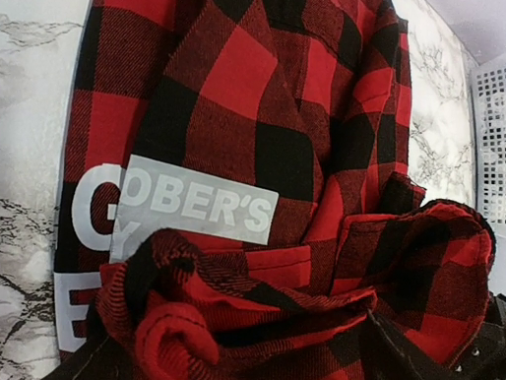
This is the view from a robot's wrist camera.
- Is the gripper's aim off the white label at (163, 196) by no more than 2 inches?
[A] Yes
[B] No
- A
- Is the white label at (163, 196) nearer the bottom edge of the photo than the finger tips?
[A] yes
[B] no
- B
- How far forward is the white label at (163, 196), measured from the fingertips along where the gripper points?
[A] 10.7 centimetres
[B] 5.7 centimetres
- B
